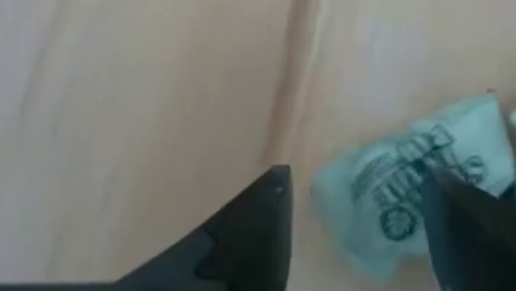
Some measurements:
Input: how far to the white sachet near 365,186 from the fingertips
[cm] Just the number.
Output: 0.4
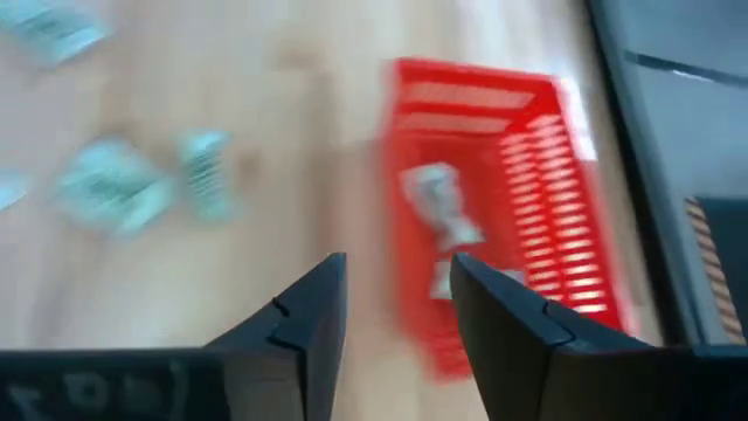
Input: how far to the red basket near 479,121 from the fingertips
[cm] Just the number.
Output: 16.5
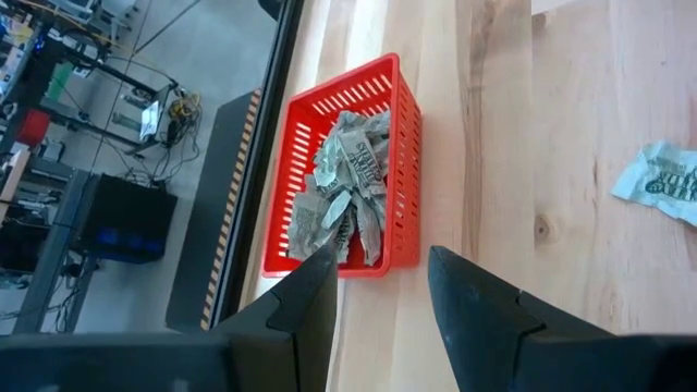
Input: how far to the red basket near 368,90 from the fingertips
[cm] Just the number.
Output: 19.2
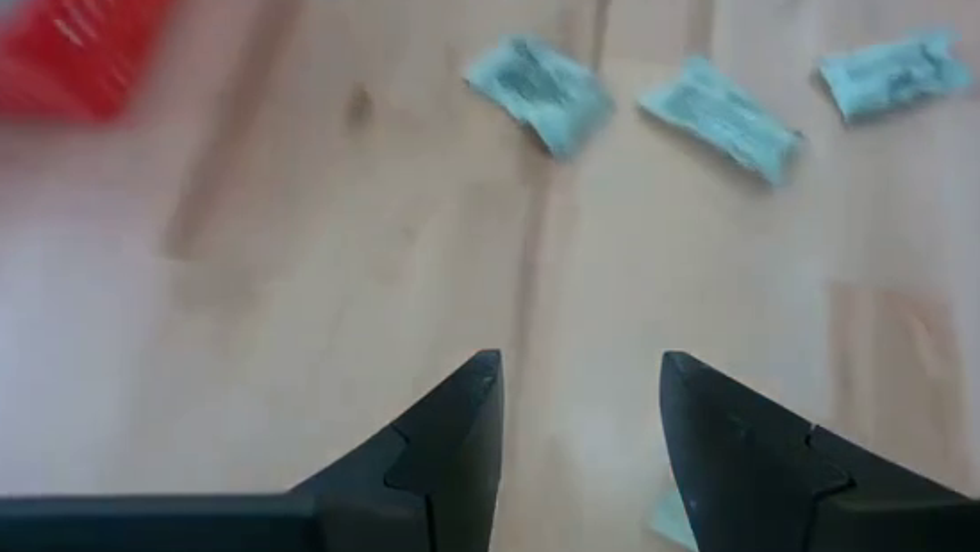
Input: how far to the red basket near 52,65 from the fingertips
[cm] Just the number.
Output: 17.2
